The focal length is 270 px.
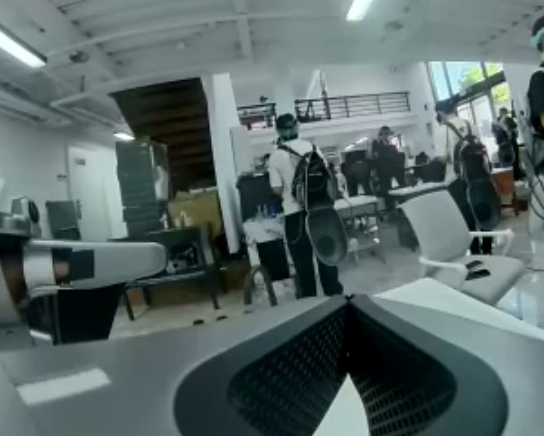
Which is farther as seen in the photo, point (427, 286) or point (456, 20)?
point (456, 20)

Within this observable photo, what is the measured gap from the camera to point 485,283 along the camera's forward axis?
106.6 centimetres

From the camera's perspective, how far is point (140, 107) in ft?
12.035

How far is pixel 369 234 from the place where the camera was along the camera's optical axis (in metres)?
3.461

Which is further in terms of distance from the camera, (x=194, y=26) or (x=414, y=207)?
(x=194, y=26)

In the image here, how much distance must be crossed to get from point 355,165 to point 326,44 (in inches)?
66.27

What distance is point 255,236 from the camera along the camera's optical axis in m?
2.740

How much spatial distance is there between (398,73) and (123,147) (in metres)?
4.707

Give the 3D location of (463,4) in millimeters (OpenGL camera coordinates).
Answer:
(2031, 2376, -1946)

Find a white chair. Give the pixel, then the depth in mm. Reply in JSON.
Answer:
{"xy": [459, 237], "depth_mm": 1391}

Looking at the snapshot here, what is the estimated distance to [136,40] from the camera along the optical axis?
256.3 cm

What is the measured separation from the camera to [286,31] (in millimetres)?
2682

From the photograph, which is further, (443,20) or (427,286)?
(443,20)

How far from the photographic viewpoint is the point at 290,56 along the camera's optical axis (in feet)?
9.707

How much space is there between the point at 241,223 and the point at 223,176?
642 millimetres

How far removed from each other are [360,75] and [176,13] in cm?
353.1

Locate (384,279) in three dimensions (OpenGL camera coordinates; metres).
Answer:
(1.076, -0.645, -2.573)

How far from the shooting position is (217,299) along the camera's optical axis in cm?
301.8
